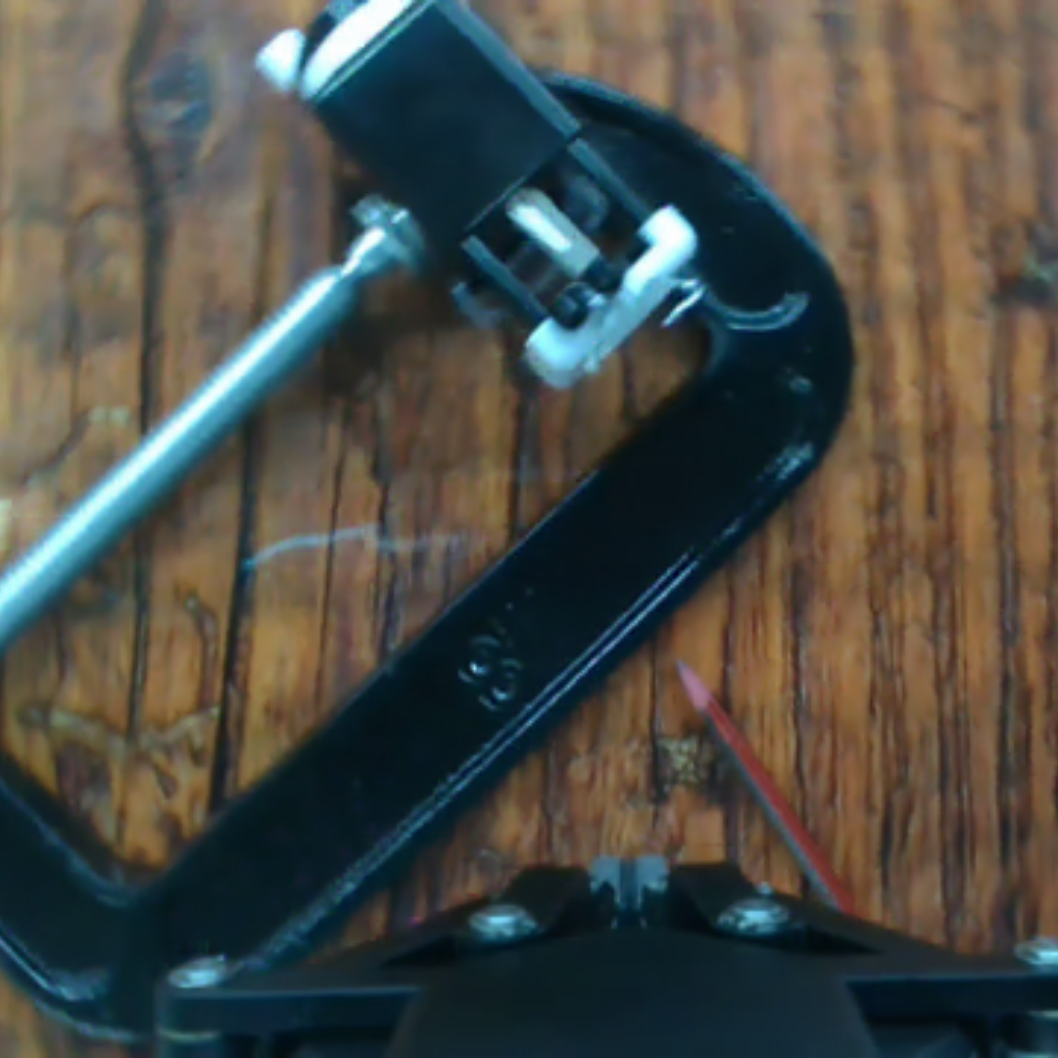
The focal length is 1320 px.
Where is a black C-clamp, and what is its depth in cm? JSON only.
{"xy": [598, 224], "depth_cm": 30.8}
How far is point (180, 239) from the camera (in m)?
0.370
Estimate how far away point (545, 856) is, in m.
0.384
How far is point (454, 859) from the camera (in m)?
0.381
